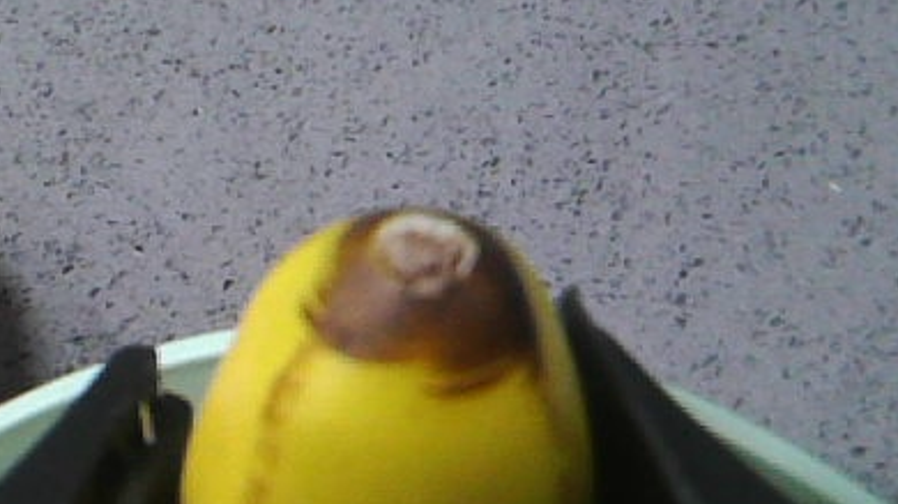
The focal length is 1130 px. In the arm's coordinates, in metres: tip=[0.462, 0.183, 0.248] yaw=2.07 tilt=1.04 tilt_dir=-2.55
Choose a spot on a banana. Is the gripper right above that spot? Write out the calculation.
Banana: at (387, 482)
Spot straight below the gripper: (372, 427)
Gap right in the image ≈ 0.004 m
Gap up in the image ≈ -0.015 m
Image right, in the arm's axes = (cos(yaw), sin(yaw)) = (cos(2.07), sin(2.07)) = (-0.479, 0.878)
Image up, in the arm's axes = (-sin(yaw), cos(yaw)) = (-0.878, -0.479)
Move = gap right × image right + gap up × image up = 0.004 × (-0.479, 0.878) + (-0.015) × (-0.878, -0.479) = (0.011, 0.011) m
New position = tip + move = (0.462, 0.183) + (0.011, 0.011) = (0.473, 0.194) m
Distance to move = √(0.011² + 0.011²) = 0.016 m
Lined up (within 0.02 m)? 0.016 < 0.02, so yes
